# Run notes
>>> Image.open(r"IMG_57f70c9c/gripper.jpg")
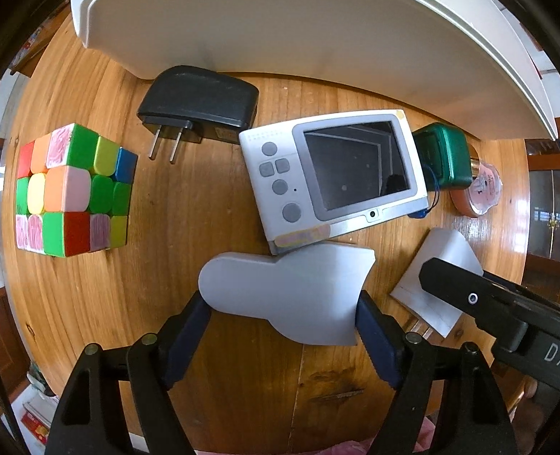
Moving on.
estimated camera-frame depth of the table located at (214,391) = 12 centimetres
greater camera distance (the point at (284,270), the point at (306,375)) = The point at (306,375)
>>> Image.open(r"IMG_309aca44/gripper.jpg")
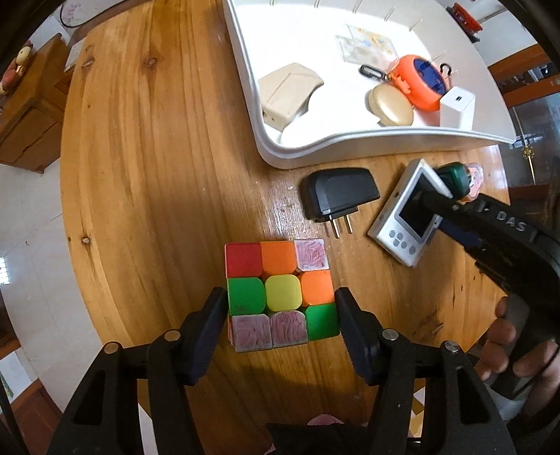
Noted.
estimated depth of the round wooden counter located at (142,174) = 15 centimetres
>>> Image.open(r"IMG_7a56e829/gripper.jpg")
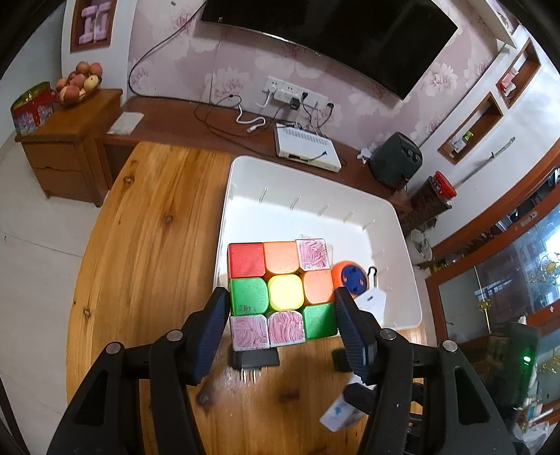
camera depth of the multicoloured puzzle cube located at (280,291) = 10 centimetres
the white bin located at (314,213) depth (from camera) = 41 centimetres
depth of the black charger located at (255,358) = 23 centimetres
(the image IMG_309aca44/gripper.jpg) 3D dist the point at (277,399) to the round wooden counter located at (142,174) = 24 centimetres
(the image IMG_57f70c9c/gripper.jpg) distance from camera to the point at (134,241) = 11 centimetres
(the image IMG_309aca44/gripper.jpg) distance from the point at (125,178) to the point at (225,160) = 9 centimetres
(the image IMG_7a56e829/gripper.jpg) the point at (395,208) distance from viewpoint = 118 centimetres
